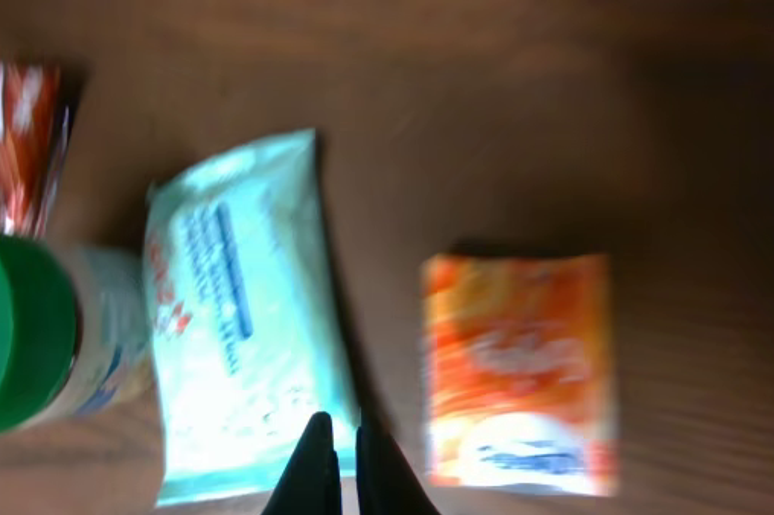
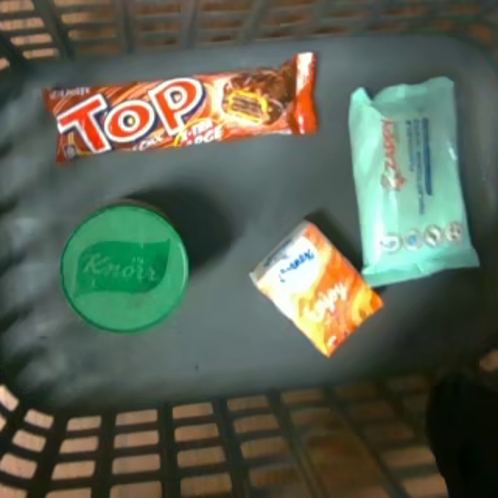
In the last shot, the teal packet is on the right.
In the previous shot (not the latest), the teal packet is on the left.
